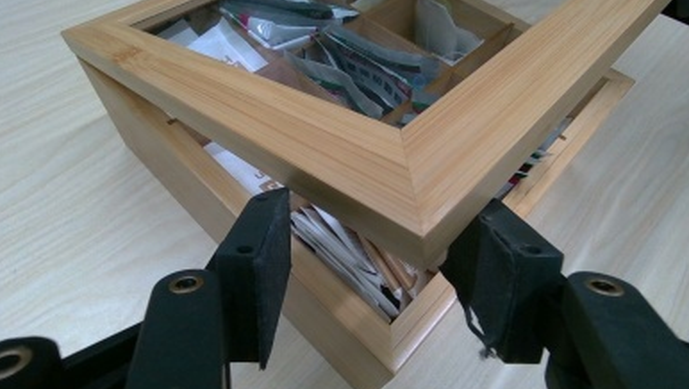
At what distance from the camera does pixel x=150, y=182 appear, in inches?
9.9
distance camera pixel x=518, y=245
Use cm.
7.2
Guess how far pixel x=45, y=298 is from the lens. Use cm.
20.5
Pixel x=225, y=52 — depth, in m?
0.223
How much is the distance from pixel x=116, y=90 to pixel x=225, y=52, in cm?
6.2
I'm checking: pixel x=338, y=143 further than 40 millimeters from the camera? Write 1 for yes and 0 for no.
1
